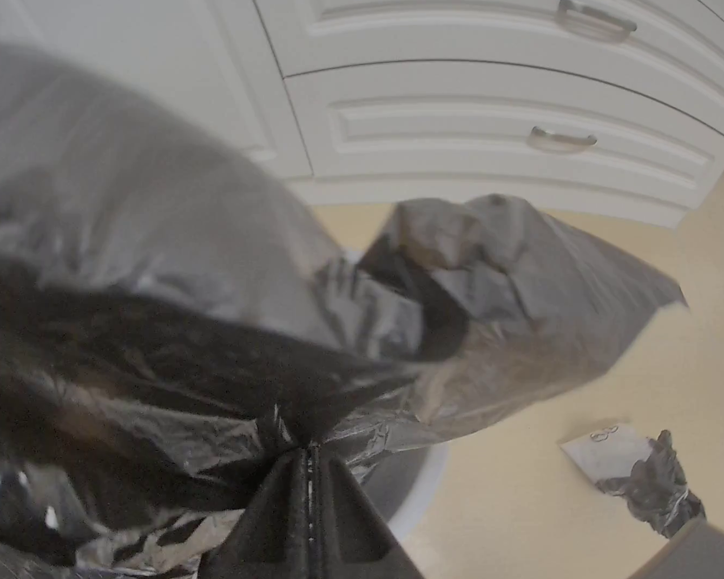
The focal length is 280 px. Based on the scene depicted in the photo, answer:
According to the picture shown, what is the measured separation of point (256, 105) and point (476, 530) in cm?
64.8

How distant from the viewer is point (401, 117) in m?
0.38

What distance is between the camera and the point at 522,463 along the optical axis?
30.6cm

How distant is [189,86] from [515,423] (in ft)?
2.16

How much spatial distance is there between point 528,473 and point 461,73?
1.673 ft

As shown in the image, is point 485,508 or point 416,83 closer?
point 485,508

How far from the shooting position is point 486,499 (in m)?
0.29

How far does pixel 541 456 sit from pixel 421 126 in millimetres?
479

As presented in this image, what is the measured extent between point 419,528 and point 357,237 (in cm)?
45.3

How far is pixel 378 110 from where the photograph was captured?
1.201 feet

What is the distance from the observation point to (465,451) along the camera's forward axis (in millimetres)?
322

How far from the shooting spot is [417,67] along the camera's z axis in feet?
1.01

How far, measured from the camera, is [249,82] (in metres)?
0.32

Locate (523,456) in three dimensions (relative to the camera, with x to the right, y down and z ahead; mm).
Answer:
(219, 208, 310)

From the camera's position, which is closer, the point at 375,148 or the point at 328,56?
the point at 328,56

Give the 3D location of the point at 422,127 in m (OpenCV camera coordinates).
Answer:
(0.097, -0.237, 0.387)

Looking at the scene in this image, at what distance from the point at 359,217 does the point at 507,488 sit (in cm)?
48.8

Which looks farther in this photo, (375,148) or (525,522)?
(375,148)

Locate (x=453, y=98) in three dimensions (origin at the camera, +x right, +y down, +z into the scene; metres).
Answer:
(0.134, -0.258, 0.342)

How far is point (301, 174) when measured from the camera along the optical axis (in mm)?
475

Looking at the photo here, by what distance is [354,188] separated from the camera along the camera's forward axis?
507 mm
